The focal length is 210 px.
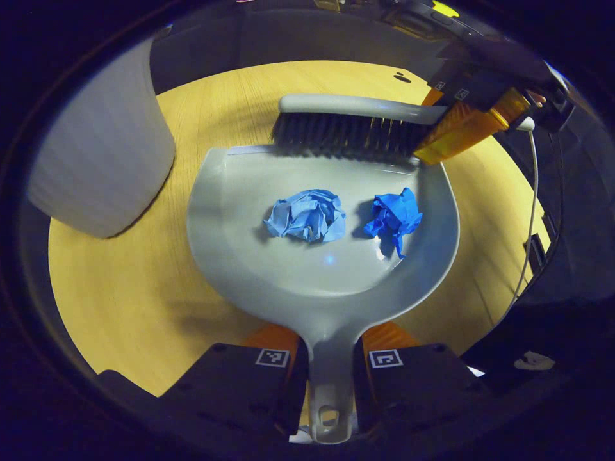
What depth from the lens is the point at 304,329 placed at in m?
0.11

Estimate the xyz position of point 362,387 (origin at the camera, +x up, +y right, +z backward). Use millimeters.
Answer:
(-72, 20, -57)

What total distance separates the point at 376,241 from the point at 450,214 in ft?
0.22

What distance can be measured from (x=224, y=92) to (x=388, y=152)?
315 millimetres

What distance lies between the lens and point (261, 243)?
15.4cm

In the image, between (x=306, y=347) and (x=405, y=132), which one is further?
(x=405, y=132)

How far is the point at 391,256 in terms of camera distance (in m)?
0.15

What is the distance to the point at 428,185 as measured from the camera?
0.504ft

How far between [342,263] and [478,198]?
23.2 centimetres

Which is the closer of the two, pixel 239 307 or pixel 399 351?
pixel 399 351

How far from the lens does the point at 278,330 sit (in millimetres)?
108

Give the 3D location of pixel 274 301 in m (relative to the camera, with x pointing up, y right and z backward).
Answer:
(-0.054, -0.023, -0.129)

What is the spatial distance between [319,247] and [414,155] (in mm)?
123

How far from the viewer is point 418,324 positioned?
148 mm

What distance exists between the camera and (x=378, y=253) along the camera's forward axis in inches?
5.93

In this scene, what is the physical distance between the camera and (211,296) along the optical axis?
14.9cm

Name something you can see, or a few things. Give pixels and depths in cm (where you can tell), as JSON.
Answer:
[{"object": "bin", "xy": [105, 153]}, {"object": "pale wad", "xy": [305, 216], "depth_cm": 15.1}, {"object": "dark wad", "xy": [393, 214], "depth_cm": 14.4}, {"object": "table", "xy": [124, 307]}, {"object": "dustpan", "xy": [323, 269], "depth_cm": 14.8}]
